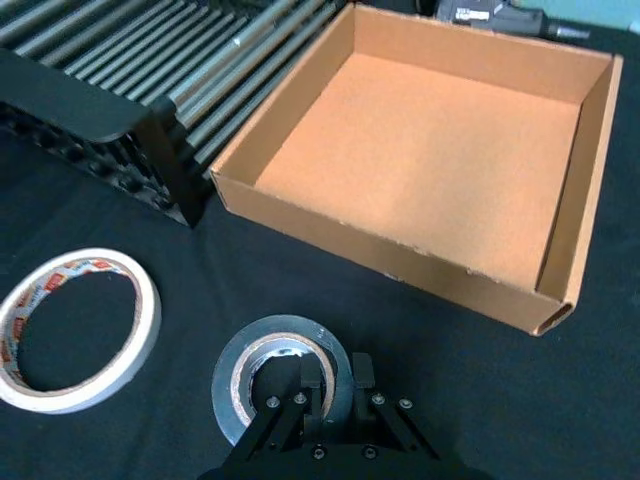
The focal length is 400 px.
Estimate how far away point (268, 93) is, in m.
0.280
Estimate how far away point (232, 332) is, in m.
0.217
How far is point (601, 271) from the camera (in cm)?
22.2
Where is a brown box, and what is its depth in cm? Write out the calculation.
Location: (380, 250)
Edge pixels: (240, 130), (598, 200)
Apparent size = sqrt((598 - 240)**2 + (200 - 130)**2) = 365 px
Actual size ~ 20.6 cm
Depth = focal length * actual size / apparent size = 400 * 20.6 / 365 = 22.6 cm
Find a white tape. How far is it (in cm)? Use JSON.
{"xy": [75, 330], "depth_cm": 22.4}
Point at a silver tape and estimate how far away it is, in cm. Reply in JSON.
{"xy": [261, 345], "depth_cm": 18.7}
